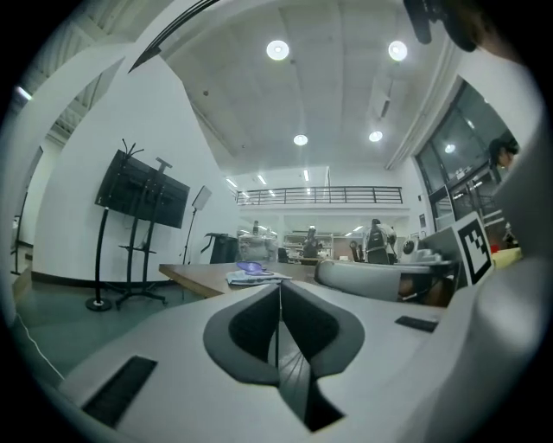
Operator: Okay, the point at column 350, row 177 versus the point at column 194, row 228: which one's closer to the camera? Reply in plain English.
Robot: The point at column 194, row 228 is nearer.
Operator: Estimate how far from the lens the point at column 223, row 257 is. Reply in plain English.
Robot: 2.06 m from the camera.
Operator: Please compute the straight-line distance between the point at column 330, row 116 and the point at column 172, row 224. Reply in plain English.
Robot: Approximately 5.52 m.
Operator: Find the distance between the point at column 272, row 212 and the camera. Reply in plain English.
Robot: I'd say 5.36 m.
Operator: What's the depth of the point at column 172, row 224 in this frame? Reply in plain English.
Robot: About 1.54 m from the camera.
